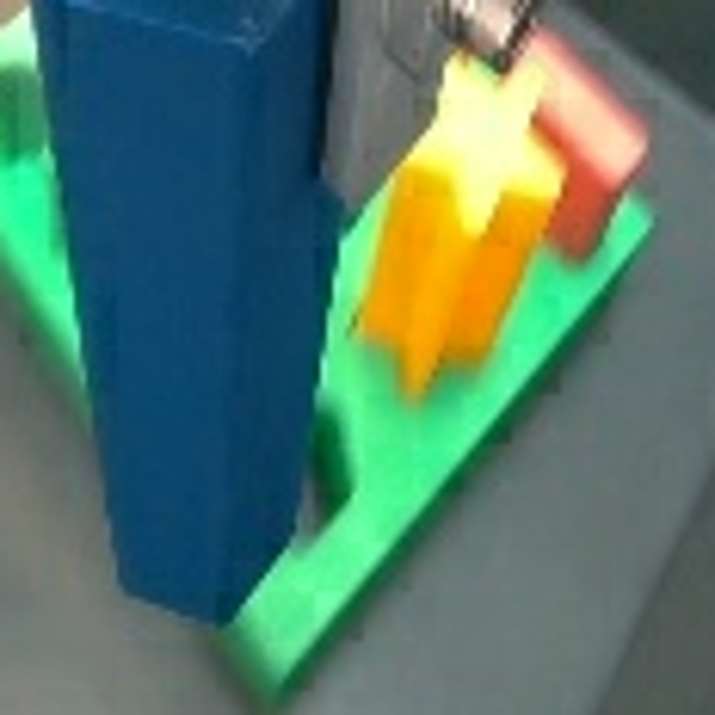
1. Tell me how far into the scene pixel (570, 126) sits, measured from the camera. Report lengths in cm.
40.1
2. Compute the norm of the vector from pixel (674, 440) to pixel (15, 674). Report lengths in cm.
30.4
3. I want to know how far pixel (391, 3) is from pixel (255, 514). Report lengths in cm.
10.7
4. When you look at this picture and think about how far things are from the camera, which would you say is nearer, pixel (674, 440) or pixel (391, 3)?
pixel (391, 3)
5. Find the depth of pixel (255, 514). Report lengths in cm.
19.9
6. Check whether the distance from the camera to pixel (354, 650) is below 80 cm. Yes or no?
Yes.
